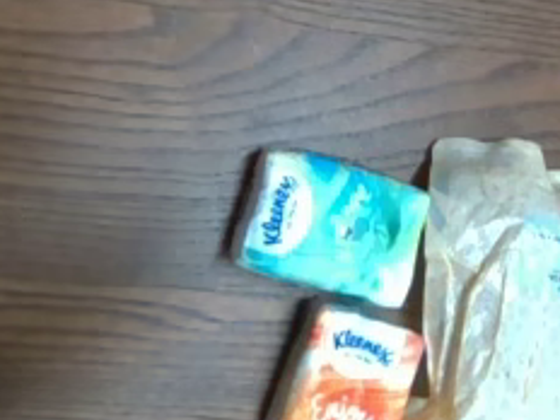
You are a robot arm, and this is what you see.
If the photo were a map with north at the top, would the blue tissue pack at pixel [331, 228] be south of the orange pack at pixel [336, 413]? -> No.
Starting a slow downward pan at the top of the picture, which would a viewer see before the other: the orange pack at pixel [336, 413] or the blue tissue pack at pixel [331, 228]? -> The blue tissue pack.
